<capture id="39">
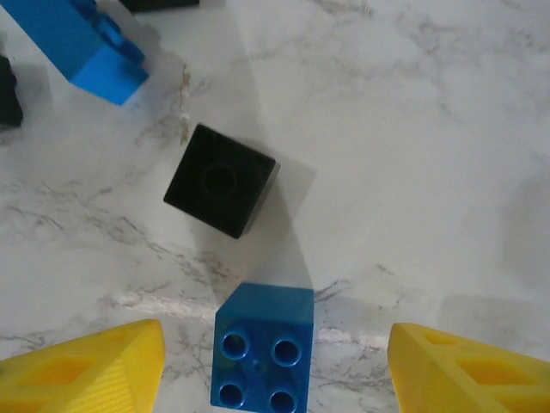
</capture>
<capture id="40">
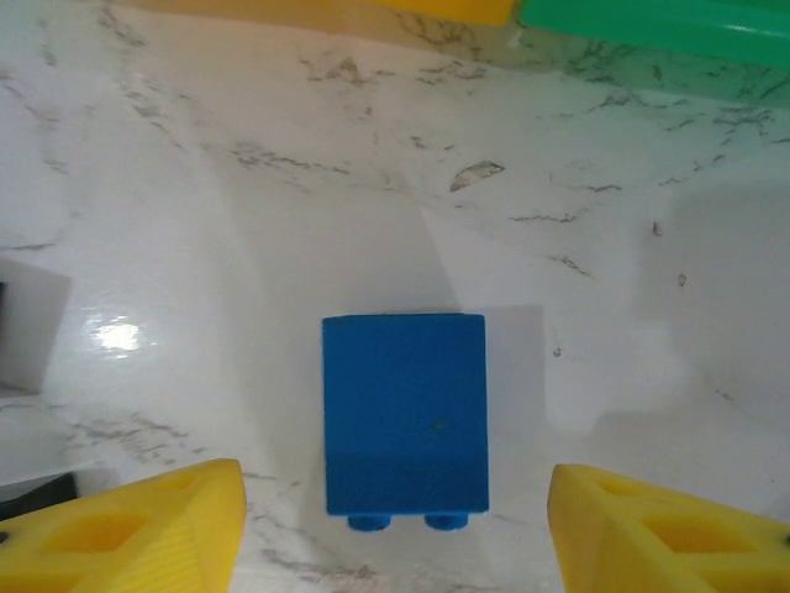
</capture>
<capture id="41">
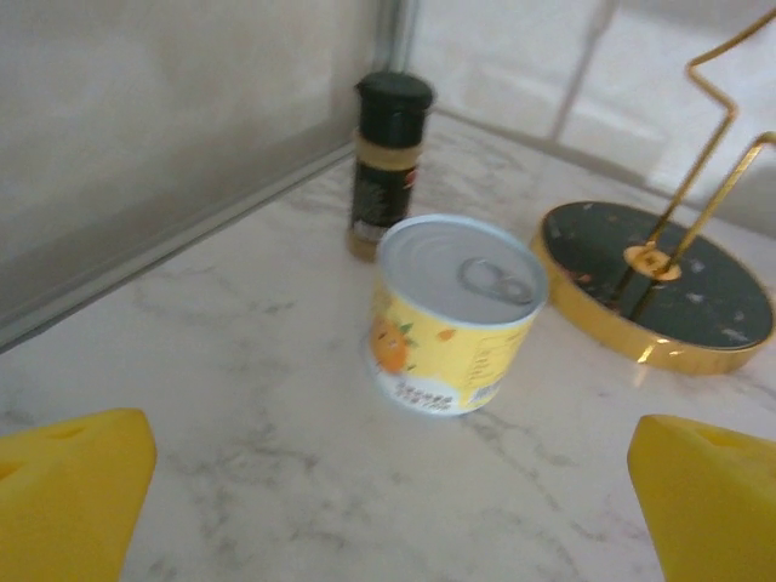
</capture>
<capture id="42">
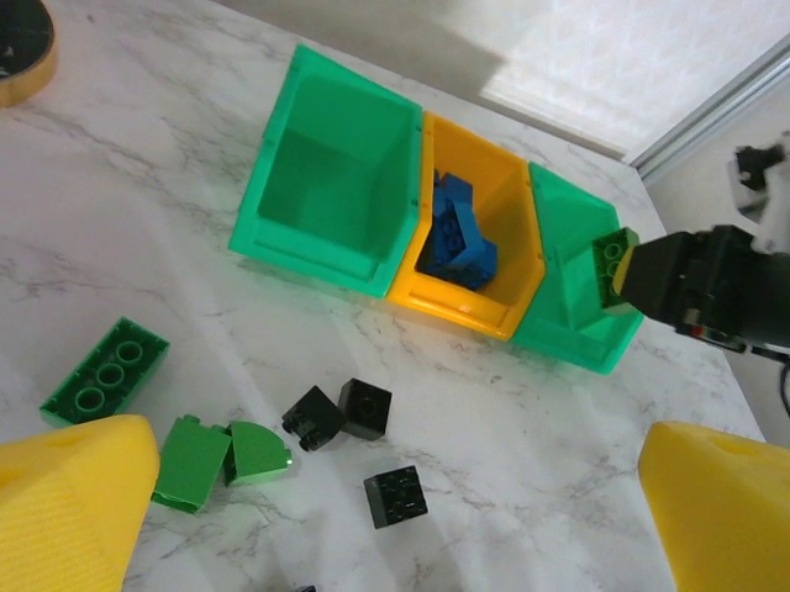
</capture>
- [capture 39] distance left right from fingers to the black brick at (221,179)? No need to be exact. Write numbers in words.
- two centimetres to the left
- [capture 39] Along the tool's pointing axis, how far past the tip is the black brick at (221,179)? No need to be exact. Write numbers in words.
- five centimetres
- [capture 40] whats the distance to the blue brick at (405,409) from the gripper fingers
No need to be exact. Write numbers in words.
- two centimetres
